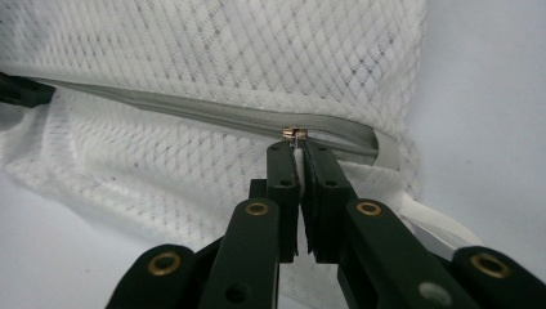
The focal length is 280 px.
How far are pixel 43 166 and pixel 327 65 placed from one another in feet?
0.598

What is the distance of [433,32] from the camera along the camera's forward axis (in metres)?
0.184

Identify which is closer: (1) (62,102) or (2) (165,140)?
(2) (165,140)

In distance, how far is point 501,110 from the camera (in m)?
0.157

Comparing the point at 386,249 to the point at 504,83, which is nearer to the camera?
the point at 386,249

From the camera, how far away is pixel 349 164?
0.376 ft

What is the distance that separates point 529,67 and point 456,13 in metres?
0.057

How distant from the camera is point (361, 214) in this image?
0.225 ft

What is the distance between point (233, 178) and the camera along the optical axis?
126 millimetres

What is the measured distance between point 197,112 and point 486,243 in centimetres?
15.3

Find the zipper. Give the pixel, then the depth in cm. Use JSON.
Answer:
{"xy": [294, 133], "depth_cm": 11.8}

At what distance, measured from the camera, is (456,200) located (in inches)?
5.55

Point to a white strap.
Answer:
(432, 223)

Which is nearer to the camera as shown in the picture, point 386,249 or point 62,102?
point 386,249

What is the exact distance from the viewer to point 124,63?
0.148 metres

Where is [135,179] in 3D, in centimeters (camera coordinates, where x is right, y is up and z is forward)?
(-7.6, -1.4, 15.5)

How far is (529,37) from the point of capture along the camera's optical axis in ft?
0.568

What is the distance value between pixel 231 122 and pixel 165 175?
1.78 inches

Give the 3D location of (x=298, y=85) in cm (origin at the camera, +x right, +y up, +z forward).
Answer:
(1.1, 2.9, 11.6)
